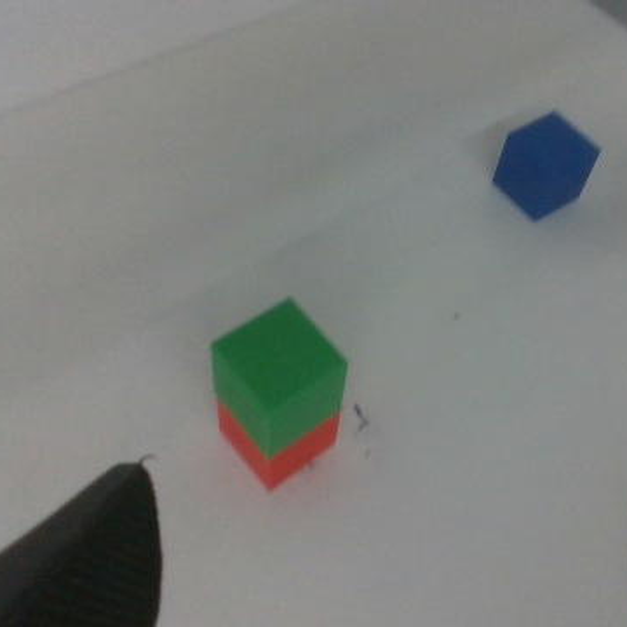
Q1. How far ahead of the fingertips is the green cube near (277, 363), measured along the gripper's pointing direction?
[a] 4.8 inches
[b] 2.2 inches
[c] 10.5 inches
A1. c

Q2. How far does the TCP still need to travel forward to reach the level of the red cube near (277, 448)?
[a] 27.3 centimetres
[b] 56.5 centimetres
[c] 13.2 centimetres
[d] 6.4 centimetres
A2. a

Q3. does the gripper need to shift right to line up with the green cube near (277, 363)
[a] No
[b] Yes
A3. a

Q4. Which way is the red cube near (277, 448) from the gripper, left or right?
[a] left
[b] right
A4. a

